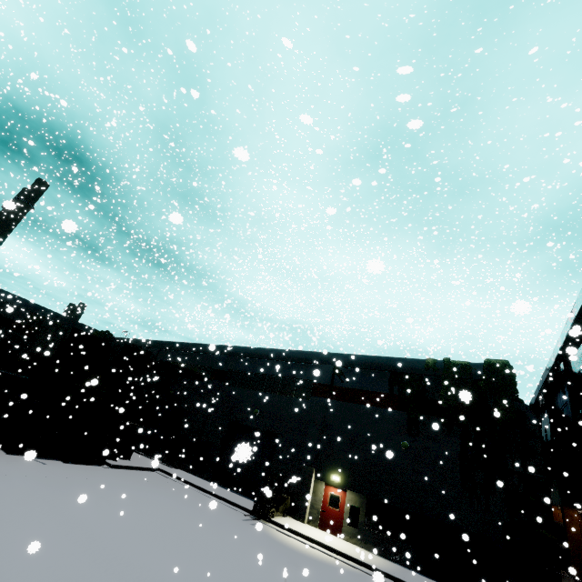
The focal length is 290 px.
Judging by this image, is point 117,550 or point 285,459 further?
point 285,459

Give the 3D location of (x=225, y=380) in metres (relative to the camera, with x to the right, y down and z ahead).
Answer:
(-6.03, 8.31, 26.98)

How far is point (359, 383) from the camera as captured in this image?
68.0 feet

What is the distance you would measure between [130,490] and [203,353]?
1488 cm

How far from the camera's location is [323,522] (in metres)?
17.5

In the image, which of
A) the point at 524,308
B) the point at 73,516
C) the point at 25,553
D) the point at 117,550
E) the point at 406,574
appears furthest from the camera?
the point at 406,574

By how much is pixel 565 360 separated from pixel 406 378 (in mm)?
14916

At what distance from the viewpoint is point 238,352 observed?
27.6 meters

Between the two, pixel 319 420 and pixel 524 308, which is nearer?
pixel 524 308

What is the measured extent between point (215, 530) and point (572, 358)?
15805 mm

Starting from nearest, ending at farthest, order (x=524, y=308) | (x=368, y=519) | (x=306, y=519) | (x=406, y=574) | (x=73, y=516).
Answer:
(x=524, y=308), (x=73, y=516), (x=406, y=574), (x=368, y=519), (x=306, y=519)

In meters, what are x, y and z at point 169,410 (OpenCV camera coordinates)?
(-12.03, 11.85, 28.84)

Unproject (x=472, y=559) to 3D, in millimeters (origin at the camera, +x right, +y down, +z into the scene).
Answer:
(8675, 12849, 13914)

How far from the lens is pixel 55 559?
26.5 feet

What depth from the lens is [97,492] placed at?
14.3 meters

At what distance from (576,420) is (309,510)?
16395mm

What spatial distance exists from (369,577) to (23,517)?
13876 millimetres

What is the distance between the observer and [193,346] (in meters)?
31.2

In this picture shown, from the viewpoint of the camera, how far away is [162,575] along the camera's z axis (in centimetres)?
873

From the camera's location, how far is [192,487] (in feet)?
65.6

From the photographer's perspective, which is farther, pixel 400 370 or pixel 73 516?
pixel 400 370

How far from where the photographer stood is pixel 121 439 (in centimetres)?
2136

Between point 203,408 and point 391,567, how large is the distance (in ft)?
58.5
